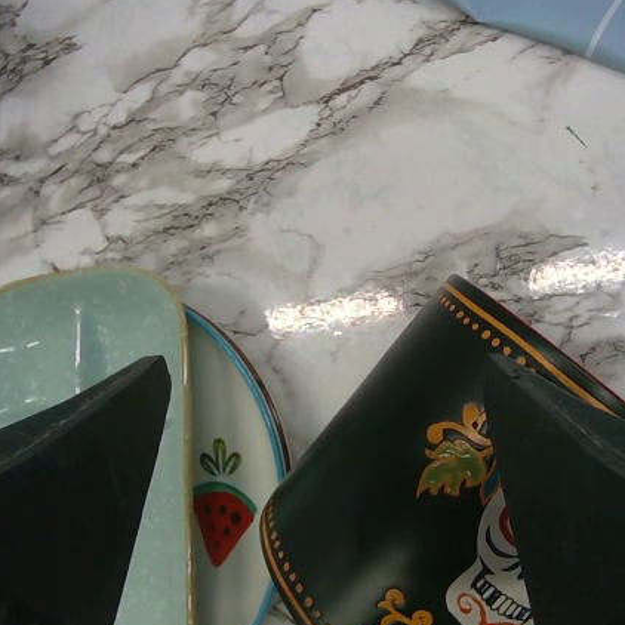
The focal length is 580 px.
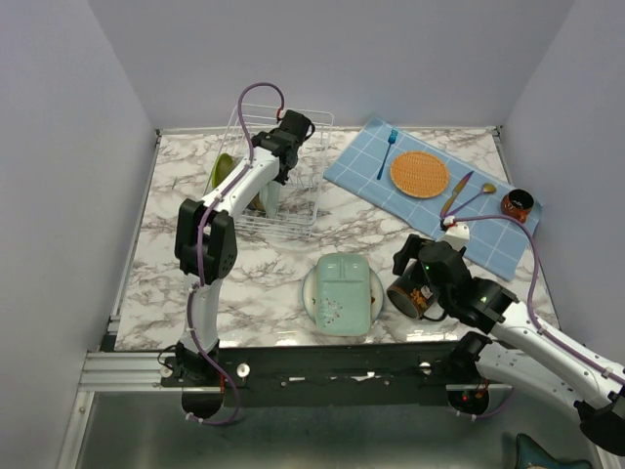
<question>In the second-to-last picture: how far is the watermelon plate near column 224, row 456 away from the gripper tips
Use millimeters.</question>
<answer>145 millimeters.</answer>
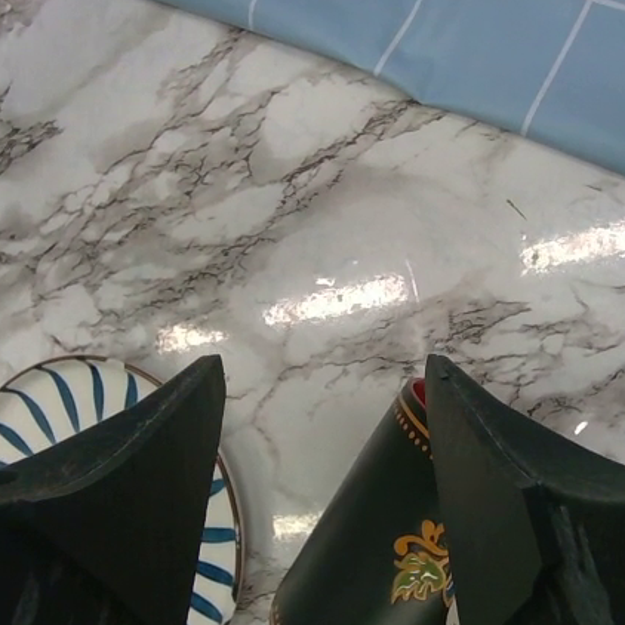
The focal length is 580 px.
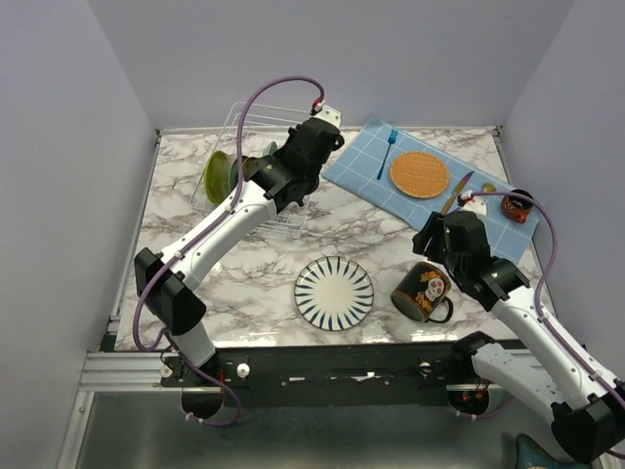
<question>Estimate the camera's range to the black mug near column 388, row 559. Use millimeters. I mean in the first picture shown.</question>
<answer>165 millimeters.</answer>
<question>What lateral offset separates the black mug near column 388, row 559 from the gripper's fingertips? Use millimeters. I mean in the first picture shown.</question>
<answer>18 millimeters to the right.</answer>
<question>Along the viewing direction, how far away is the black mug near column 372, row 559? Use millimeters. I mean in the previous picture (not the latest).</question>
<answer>198 millimeters.</answer>
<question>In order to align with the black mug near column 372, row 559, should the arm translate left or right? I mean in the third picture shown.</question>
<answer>Right.</answer>
